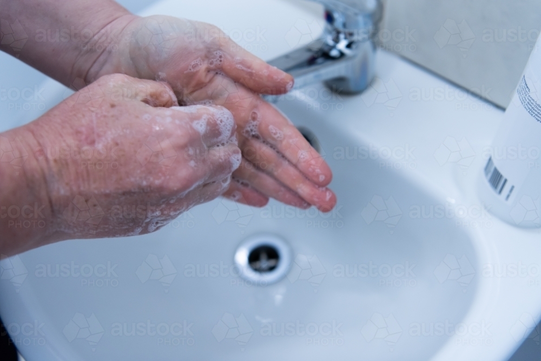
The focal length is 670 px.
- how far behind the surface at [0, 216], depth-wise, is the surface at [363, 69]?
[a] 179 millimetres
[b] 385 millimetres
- [a]
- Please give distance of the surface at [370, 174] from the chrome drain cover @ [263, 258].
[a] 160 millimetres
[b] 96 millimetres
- [a]
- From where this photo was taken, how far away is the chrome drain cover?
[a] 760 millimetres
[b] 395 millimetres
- [a]
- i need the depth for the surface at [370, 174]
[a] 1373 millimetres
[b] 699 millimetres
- [b]
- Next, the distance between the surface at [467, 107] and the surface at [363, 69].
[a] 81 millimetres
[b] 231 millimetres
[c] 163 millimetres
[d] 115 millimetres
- [d]
